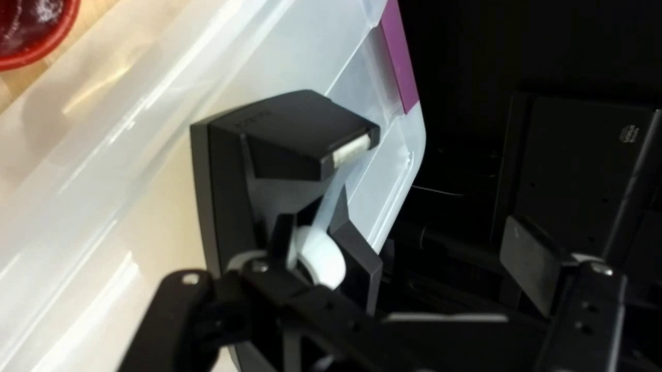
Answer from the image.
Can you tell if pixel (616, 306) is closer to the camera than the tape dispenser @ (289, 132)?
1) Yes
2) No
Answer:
1
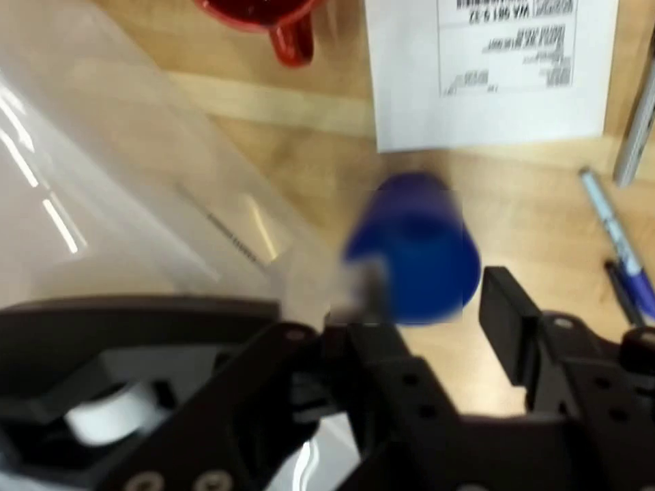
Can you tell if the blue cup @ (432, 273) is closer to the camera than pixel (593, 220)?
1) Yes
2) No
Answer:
1
